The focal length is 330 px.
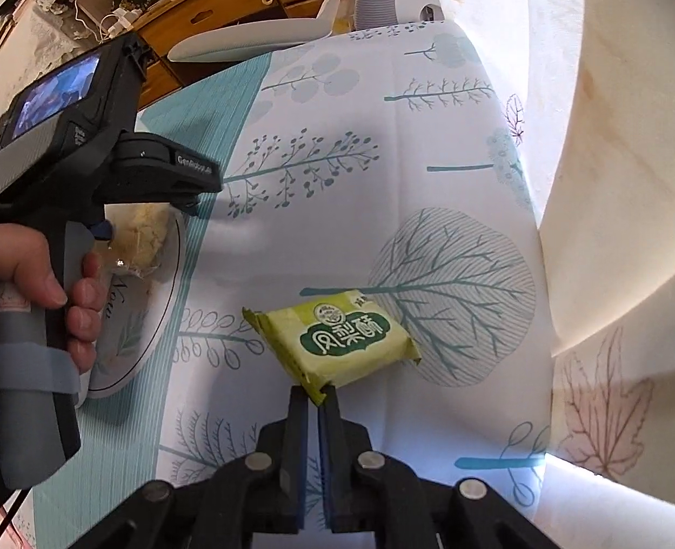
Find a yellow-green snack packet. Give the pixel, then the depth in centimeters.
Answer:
[347,342], 12.7 centimeters

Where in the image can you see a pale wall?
(634, 206)

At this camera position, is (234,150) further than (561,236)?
Yes

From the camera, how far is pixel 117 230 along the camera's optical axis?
0.239m

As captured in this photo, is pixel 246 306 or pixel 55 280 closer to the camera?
pixel 55 280

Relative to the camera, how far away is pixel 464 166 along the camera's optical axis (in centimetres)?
20.0

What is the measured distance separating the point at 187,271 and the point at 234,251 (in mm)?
43

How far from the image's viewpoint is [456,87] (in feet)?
0.763

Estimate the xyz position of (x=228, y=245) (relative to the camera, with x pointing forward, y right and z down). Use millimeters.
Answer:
(229, -78, -22)

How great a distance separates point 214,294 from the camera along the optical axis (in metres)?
0.215

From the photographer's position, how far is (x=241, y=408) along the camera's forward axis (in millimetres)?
177

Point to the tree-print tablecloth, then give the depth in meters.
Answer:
(418, 152), 0.214 meters

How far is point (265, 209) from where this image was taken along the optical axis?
0.232 meters

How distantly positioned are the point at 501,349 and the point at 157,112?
0.489 m

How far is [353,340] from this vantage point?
0.128 meters

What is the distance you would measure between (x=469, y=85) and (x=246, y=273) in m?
0.236

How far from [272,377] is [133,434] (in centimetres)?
12.8

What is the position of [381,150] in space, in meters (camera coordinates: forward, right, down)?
(0.224, 0.032, -0.089)

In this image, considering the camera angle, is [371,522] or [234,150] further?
[234,150]

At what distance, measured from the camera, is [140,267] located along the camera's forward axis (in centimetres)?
22.8

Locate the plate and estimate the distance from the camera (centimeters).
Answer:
[163,315], 22.3 centimeters
